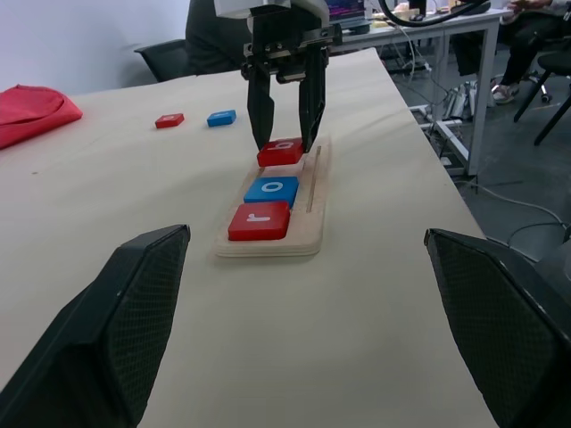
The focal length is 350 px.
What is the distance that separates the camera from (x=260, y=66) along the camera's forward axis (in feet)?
0.861

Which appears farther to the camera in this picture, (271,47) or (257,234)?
(271,47)

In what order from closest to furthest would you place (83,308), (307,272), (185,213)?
1. (83,308)
2. (307,272)
3. (185,213)

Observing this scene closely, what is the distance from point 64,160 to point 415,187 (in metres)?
0.386

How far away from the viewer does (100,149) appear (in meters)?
0.414

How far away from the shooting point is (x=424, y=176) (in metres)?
0.236

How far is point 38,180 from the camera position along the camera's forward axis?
14.03 inches

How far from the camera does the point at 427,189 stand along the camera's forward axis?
0.730ft

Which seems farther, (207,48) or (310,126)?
(207,48)

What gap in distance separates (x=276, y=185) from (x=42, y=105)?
0.501 meters

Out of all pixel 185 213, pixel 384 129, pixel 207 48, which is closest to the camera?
pixel 185 213

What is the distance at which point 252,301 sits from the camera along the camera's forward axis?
162 millimetres

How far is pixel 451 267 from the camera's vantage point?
0.290ft

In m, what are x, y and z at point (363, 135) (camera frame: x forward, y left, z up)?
(0.313, -0.070, 0.072)

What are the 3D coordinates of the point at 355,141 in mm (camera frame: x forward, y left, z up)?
(302, -60, 64)

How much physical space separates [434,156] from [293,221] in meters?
0.131

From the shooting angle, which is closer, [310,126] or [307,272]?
[307,272]

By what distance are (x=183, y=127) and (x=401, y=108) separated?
10.24 inches

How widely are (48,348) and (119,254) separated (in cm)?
2.2

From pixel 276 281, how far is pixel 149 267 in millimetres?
104

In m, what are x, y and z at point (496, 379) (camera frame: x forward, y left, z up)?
(0.070, -0.043, -0.033)

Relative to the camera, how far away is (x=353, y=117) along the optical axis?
14.30 inches

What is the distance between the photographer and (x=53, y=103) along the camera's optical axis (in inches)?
21.26
